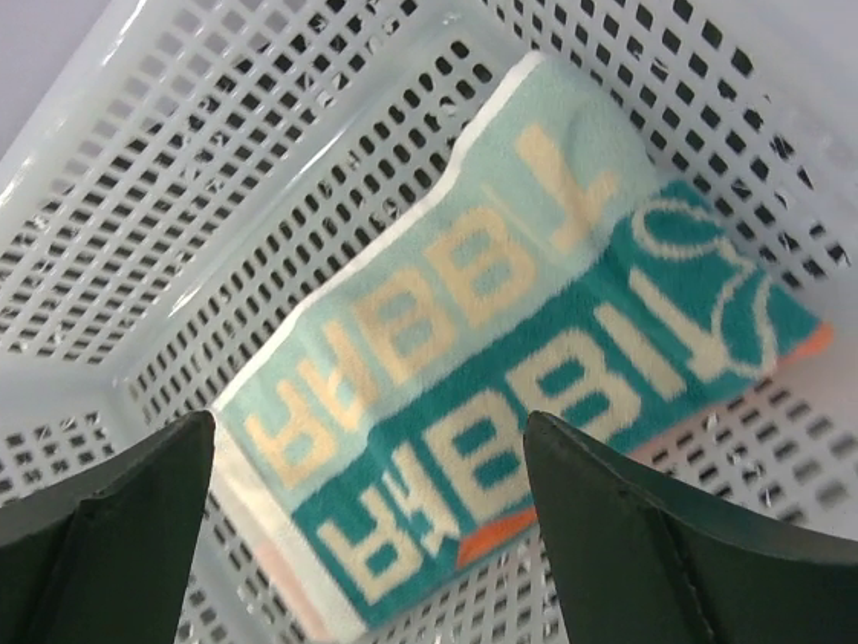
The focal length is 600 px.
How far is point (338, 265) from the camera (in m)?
0.290
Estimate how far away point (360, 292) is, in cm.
26.1
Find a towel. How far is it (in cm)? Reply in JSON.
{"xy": [560, 280], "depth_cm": 22.1}
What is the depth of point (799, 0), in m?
0.129
